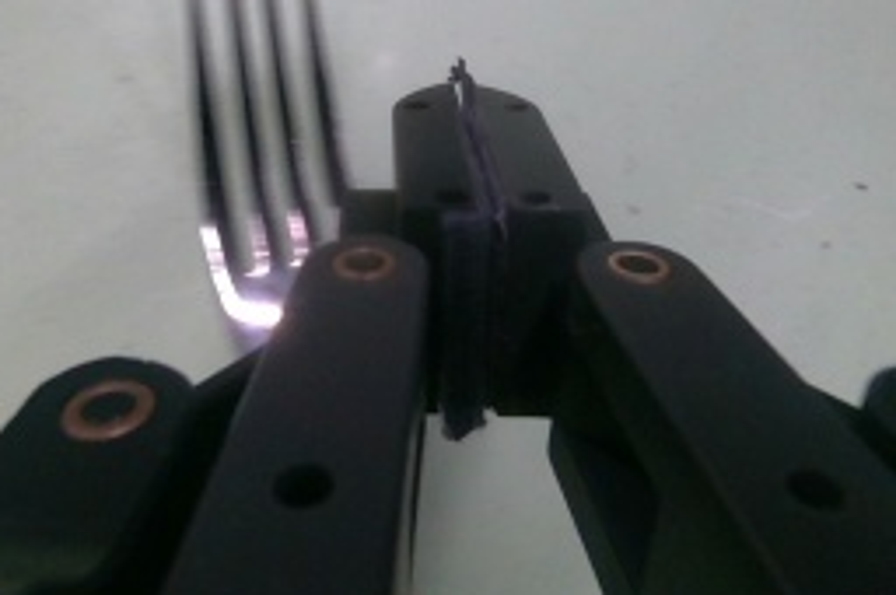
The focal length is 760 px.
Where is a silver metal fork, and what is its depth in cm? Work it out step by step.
Position in the image: (267, 145)
Opposite edges: (203, 167), (340, 158)
Size in the image = sqrt((340 - 203)^2 + (167 - 158)^2) = 137 px
Real size ≈ 2.2 cm
Depth = focal length * real size / size in the image = 760 * 2.2 / 137 = 12.2 cm
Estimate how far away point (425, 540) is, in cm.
11.7
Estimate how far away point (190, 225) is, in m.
0.12
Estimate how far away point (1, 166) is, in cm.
11.1
